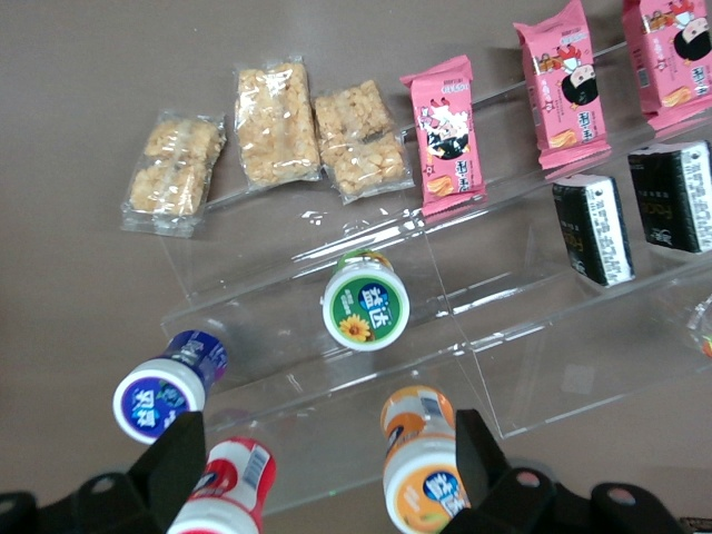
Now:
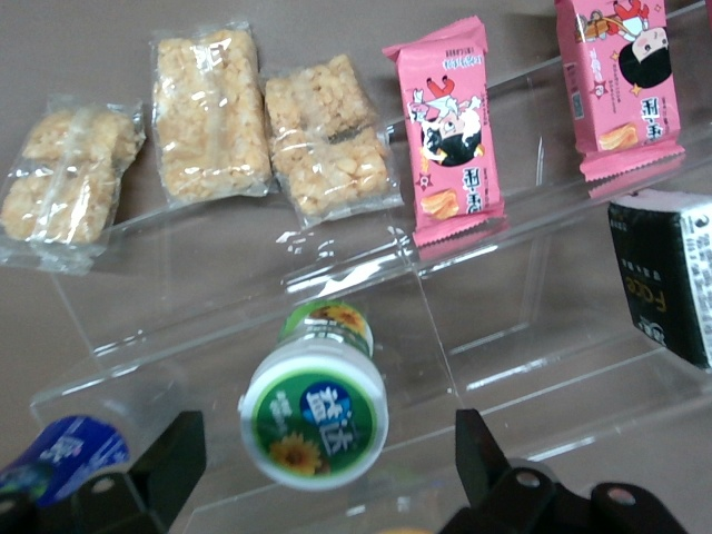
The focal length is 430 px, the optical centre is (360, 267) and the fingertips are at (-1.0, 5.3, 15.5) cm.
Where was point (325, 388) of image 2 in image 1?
[373, 287]
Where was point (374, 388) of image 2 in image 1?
[401, 287]
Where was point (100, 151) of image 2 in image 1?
[199, 150]
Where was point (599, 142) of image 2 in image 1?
[549, 142]
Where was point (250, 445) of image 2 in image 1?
[329, 322]
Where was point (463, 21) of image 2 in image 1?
[456, 58]
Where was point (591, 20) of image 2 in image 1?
[542, 60]
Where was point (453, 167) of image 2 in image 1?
[449, 160]
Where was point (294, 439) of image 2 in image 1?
[354, 319]
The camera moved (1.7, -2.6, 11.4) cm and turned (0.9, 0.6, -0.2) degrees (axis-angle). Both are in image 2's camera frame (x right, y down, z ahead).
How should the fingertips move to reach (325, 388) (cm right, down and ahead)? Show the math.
Match in image 1: (373, 287)
Lens distortion: small
Without the rotation = (373, 287) rotated by (-0.9, -0.6, 0.2) degrees = (368, 294)
Parallax in y = 294 - 388 = -94 px
Pixels from centre = 294 - 267 = 27 px
Depth = (focal length * move down - pixels from centre * move ahead) / parallax = (430 * (-2.6) - 27 * 11.4) / (-94) = (-1118 - 307.8) / (-94) = -1425.8 / (-94) = 15.2 cm
Right of the camera = (x - centre x) * depth / focal length = (325 - 360) * 15.2 / 430 = -1.2 cm
Down from the camera = (y - centre y) * depth / focal length = (388 - 267) * 15.2 / 430 = 4.3 cm
From the fingertips = (right, down, depth) - fingertips = (-1.2, 4.3, 15.2) - (-1.0, 5.3, 15.5) = (-0.2, -1.0, -0.3) cm
Between the fingers? maybe
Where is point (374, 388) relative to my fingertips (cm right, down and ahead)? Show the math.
Match in image 1: (401, 287)
Lens distortion: small
Without the rotation = (401, 287) rotated by (-0.9, -0.6, 0.2) degrees = (396, 294)
Parallax in y = 294 - 388 = -94 px
Pixels from centre = 294 - 267 = 27 px
Depth = (focal length * move down - pixels from centre * move ahead) / parallax = (430 * (-2.6) - 27 * 11.4) / (-94) = (-1118 - 307.8) / (-94) = -1425.8 / (-94) = 15.2 cm
Right of the camera = (x - centre x) * depth / focal length = (374 - 360) * 15.2 / 430 = 0.5 cm
Down from the camera = (y - centre y) * depth / focal length = (388 - 267) * 15.2 / 430 = 4.3 cm
From the fingertips = (right, down, depth) - fingertips = (0.5, 4.3, 15.2) - (-1.0, 5.3, 15.5) = (1.5, -1.0, -0.3) cm
Between the fingers? maybe
